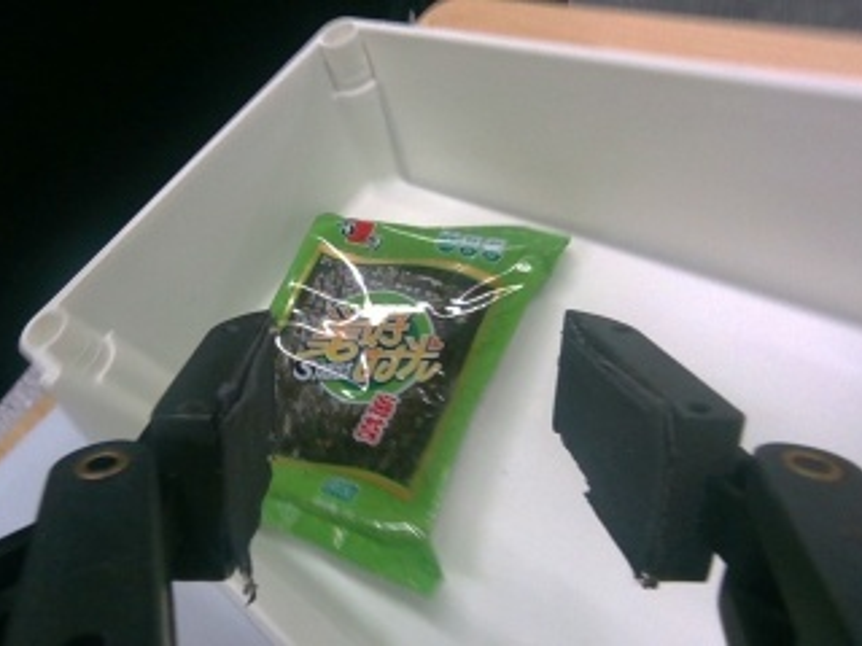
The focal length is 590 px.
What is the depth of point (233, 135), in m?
0.24
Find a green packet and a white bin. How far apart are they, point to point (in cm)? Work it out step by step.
Green packet: pixel (402, 297), depth ~ 23.6 cm
White bin: pixel (736, 181), depth ~ 19.1 cm
Offset in the image plane ~ 11.3 cm
Depth offset = 23.6 - 19.1 = 4.5 cm
Total distance = sqrt(offset in the image plane**2 + depth offset**2) = sqrt(11.3**2 + 4.5**2) = 12.2 cm
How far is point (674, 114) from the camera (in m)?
0.19
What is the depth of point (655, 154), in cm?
20.3
